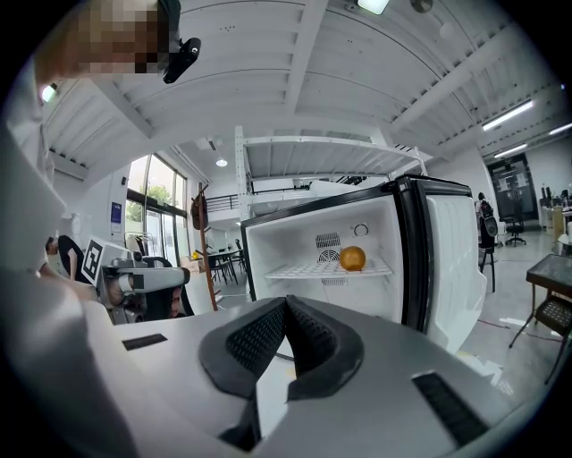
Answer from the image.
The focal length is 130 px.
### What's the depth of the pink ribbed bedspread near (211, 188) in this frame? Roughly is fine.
not visible

### Depth reading at the orange near (351, 258)? Roughly is fine.
0.3 metres

